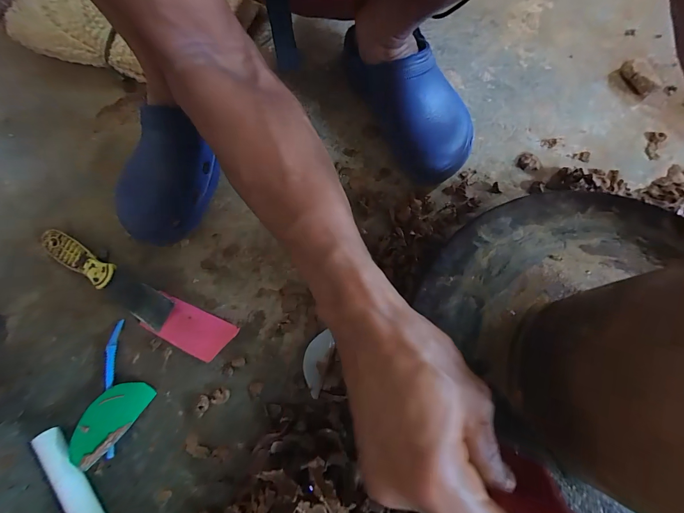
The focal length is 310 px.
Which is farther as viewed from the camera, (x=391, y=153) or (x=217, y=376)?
(x=391, y=153)

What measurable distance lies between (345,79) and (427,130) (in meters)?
0.161

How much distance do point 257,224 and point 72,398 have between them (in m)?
0.277

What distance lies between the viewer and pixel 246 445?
32.0 cm

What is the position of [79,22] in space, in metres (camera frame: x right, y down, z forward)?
(-0.383, -0.342, 0.459)

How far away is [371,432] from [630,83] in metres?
0.602

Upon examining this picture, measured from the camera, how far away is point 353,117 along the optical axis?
45.5cm

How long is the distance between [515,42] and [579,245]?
0.387 m

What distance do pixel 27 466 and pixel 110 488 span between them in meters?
0.092

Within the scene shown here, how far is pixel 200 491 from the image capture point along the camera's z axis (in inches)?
12.20

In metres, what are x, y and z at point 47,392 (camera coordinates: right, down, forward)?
(-0.321, 0.149, 0.343)

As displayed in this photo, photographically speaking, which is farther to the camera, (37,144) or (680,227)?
(37,144)

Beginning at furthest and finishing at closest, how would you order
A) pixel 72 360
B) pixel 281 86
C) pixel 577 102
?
pixel 577 102 > pixel 72 360 > pixel 281 86

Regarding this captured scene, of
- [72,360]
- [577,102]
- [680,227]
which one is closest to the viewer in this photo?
[680,227]

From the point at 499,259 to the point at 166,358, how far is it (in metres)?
0.361

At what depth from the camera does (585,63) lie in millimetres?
476

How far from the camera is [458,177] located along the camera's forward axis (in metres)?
0.420

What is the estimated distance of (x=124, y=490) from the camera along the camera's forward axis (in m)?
0.314

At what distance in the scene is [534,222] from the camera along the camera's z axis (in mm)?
297

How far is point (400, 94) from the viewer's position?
389 mm

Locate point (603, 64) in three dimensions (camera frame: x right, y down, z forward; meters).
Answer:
(0.395, -0.290, 0.474)

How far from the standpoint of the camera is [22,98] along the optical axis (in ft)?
1.618

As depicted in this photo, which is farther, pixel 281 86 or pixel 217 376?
pixel 217 376
